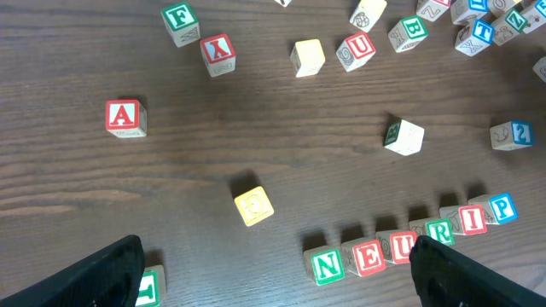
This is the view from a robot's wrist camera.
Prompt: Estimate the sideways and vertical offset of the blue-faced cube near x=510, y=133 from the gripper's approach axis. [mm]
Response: You'd move 294 millimeters right and 56 millimeters down.

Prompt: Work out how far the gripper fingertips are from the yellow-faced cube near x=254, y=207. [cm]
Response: My estimate: 18 centimeters.

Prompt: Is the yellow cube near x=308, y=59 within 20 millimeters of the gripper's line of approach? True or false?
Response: False.

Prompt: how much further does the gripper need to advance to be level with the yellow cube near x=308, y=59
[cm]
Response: 26 centimeters from the fingertips.

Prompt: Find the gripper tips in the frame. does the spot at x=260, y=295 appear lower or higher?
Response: In the frame, the spot at x=260, y=295 appears lower than the gripper tips.

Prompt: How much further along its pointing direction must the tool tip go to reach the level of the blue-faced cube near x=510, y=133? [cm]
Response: Estimated 25 centimeters.

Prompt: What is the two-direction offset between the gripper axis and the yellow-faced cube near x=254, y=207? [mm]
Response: Go 19 millimeters left and 94 millimeters down.

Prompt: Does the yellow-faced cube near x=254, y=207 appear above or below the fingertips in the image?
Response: The yellow-faced cube near x=254, y=207 appears above the fingertips in the image.

